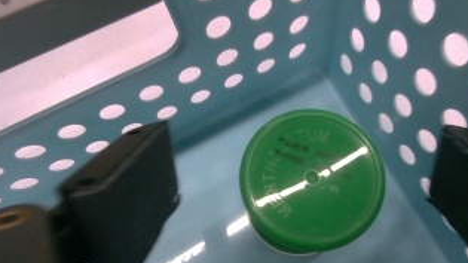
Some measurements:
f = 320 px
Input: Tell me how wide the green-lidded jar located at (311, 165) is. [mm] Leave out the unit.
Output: 39
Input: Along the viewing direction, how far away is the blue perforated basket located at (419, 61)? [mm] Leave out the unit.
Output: 96
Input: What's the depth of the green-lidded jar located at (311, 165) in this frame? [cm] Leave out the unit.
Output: 8.9
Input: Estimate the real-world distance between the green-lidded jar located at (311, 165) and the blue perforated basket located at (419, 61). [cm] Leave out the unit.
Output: 4.6
